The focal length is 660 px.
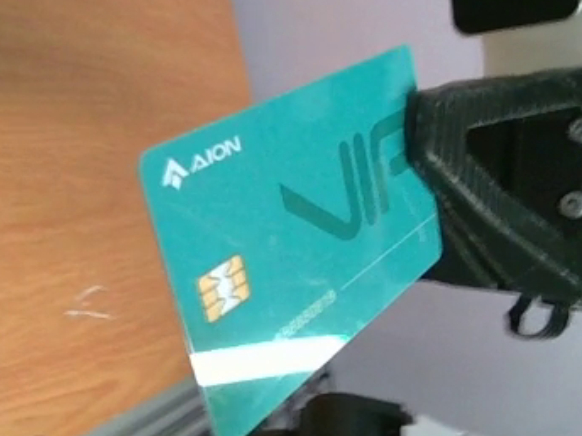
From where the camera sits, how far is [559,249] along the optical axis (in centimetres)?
18.1

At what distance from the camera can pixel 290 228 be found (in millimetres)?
121

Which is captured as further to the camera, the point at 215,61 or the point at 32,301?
the point at 215,61

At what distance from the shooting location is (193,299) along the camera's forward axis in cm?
10.3

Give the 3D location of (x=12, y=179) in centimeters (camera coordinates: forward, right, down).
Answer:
(37.6, -16.4, -2.3)

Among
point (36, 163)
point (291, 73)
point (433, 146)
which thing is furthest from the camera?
point (291, 73)

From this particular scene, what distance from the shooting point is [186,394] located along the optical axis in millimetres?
511

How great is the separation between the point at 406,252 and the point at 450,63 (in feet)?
2.052

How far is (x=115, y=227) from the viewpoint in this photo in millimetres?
465

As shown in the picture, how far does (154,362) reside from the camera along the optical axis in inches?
18.69

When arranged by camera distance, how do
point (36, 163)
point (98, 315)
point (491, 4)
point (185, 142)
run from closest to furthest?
1. point (185, 142)
2. point (491, 4)
3. point (36, 163)
4. point (98, 315)

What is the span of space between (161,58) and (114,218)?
0.602ft

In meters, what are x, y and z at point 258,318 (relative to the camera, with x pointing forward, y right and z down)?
(0.114, -0.006, 0.017)

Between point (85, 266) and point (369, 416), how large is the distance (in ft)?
0.721

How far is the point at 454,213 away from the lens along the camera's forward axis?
6.67 inches

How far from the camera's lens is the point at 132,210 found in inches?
19.20

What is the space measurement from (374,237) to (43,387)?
290mm

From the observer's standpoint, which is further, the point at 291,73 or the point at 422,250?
the point at 291,73

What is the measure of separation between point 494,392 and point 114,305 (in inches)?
19.04

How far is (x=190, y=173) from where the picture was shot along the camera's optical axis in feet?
0.339

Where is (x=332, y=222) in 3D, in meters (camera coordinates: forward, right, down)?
(0.131, 0.008, 0.001)

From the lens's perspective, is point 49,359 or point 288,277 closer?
point 288,277

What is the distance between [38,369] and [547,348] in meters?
0.556
